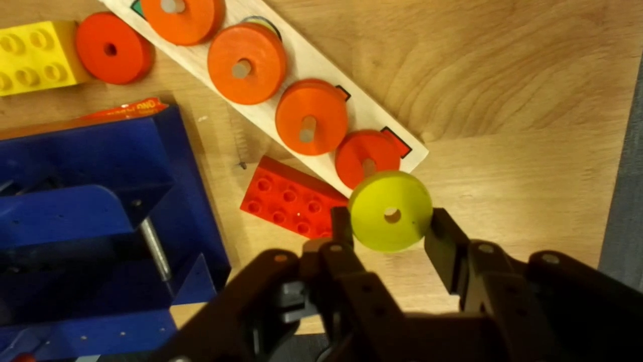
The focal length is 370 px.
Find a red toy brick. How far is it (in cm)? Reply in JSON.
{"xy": [287, 195], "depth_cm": 22.2}
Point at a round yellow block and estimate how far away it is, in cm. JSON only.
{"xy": [381, 234], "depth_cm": 15.8}
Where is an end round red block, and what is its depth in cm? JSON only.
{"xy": [358, 156], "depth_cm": 20.5}
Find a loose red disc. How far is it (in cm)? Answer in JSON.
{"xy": [110, 51], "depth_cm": 20.1}
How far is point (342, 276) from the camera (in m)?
0.104
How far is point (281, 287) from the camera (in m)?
0.109
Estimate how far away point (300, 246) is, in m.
0.260
